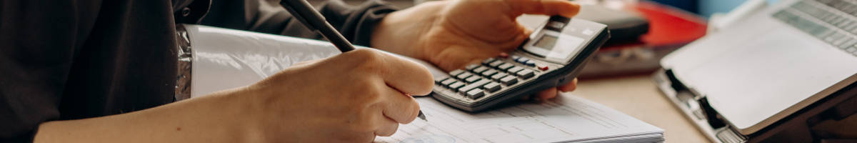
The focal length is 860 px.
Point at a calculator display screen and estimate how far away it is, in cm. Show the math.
Pixel: (555, 46)
Endpoints: (523, 47), (584, 41)
Apparent span = sqrt((584 - 523)**2 + (47 - 41)**2) = 61 px
Real span ~ 4.8 cm
Distance = focal length * real span / apparent span = 860 * 4.8 / 61 = 67.7 cm
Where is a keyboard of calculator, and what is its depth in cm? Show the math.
Pixel: (489, 77)
Endpoints: (437, 85), (545, 65)
Apparent span = sqrt((545 - 437)**2 + (85 - 65)**2) = 110 px
Real span ~ 8.3 cm
Distance = focal length * real span / apparent span = 860 * 8.3 / 110 = 64.9 cm
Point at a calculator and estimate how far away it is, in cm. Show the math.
Pixel: (523, 66)
Endpoints: (440, 100), (608, 30)
Apparent span = sqrt((608 - 440)**2 + (100 - 30)**2) = 182 px
Real span ~ 13.8 cm
Distance = focal length * real span / apparent span = 860 * 13.8 / 182 = 65.2 cm
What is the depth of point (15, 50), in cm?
47.3
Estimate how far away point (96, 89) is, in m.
0.519
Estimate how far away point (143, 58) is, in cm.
53.2
